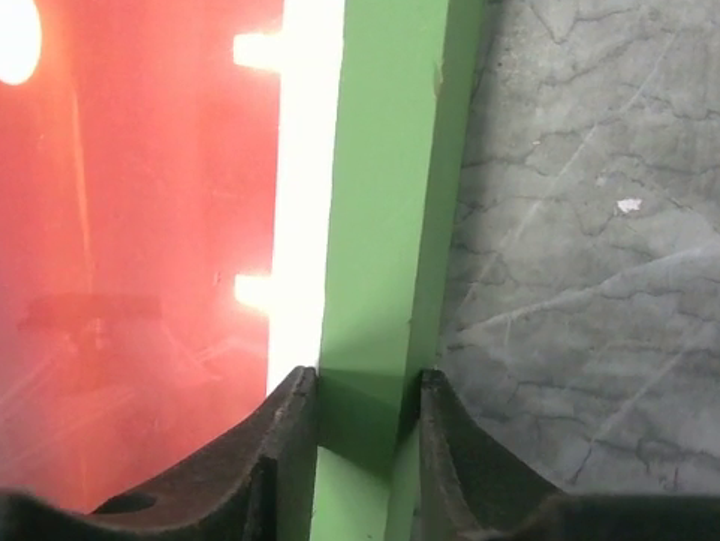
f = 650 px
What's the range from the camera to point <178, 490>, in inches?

3.1 inches

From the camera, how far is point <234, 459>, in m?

0.090 metres

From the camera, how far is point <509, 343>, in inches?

5.6 inches

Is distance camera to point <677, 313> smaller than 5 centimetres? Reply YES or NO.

NO

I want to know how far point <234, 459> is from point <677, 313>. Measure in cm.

8.9 centimetres

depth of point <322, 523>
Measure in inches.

5.7 inches

